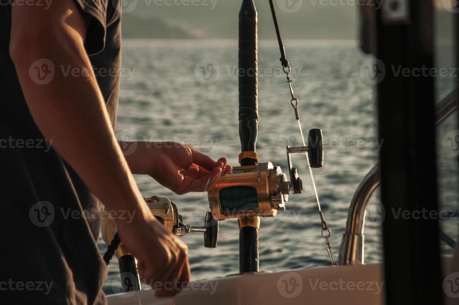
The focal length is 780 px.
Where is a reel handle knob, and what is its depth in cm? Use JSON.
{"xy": [315, 147], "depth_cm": 121.4}
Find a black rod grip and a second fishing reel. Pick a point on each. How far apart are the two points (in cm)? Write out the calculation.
Black rod grip: at (248, 249), depth ≈ 123.3 cm
Second fishing reel: at (262, 184), depth ≈ 117.9 cm
Difference across the image ≈ 10.7 cm
Depth difference = 123.3 - 117.9 = 5.4 cm
Straight-line distance = √(difference across the image² + depth difference²) = √(10.7² + 5.4²) = 12.0 cm
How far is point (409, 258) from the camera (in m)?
0.681
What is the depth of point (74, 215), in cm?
88.4
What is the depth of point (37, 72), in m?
0.803
